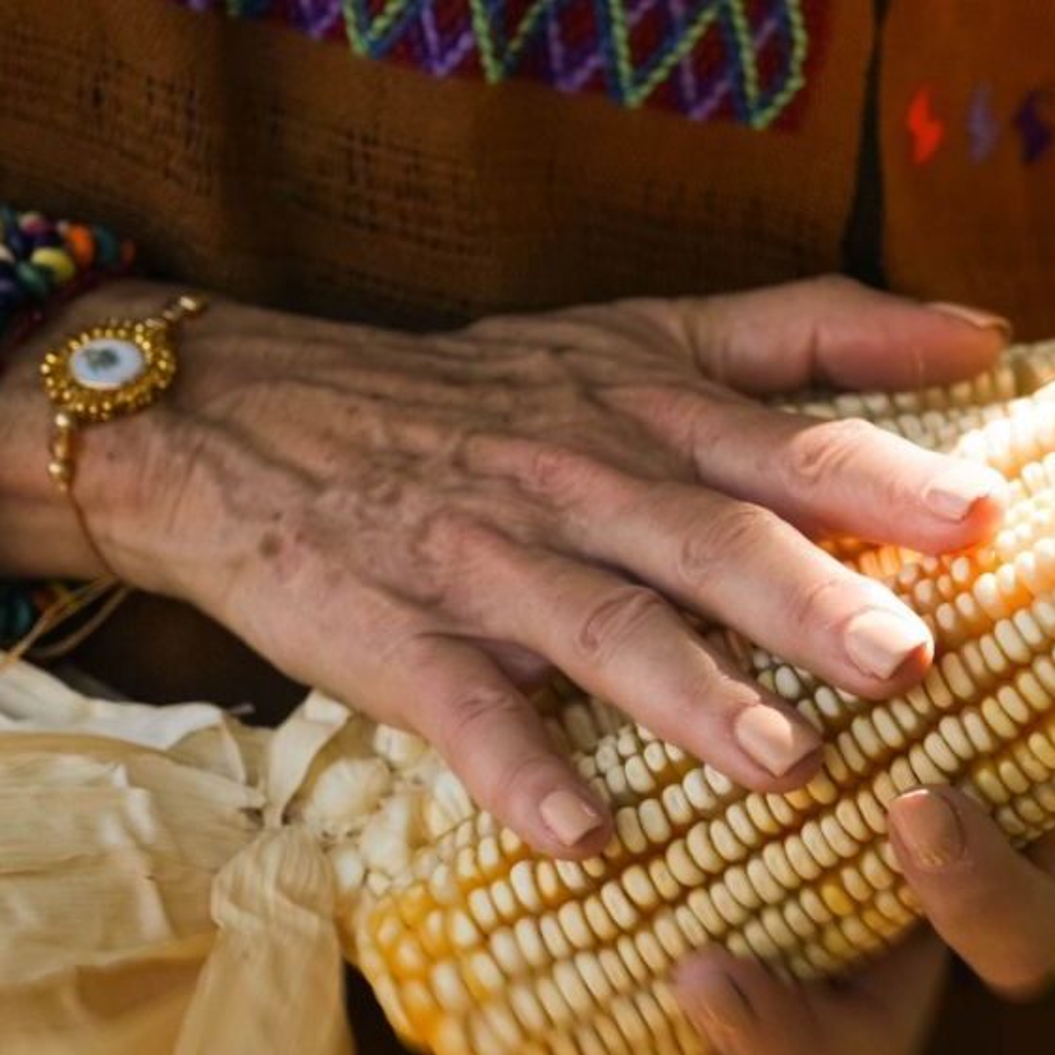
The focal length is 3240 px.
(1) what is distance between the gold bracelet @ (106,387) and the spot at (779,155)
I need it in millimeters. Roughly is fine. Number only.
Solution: 127
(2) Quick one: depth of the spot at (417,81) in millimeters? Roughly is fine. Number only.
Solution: 572
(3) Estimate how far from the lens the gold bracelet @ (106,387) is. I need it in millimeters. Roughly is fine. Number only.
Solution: 567
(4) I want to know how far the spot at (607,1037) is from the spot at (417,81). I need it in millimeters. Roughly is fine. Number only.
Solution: 172
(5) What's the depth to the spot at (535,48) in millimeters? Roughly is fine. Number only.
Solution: 571
